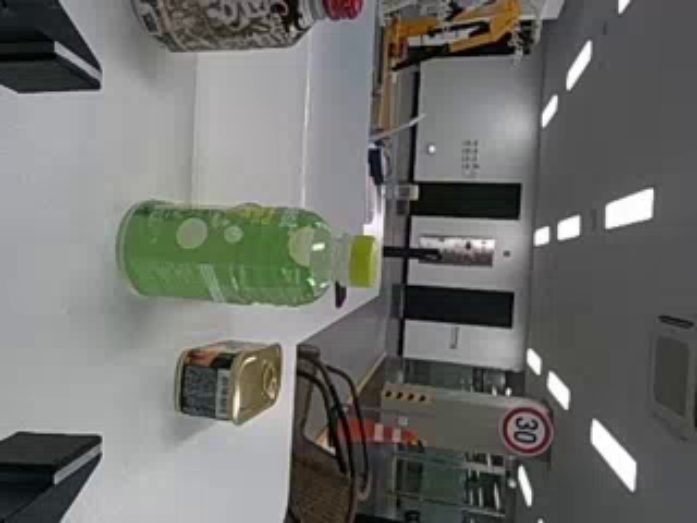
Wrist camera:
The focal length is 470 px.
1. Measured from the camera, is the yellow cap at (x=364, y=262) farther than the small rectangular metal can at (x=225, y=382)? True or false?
False.
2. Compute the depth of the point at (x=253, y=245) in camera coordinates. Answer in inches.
Approximately 10.2 in.
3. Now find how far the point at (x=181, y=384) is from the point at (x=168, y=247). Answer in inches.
Approximately 4.6 in.
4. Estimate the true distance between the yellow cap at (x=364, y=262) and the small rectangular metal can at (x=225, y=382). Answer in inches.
Approximately 5.3 in.
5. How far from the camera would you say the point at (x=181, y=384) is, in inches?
Approximately 12.9 in.
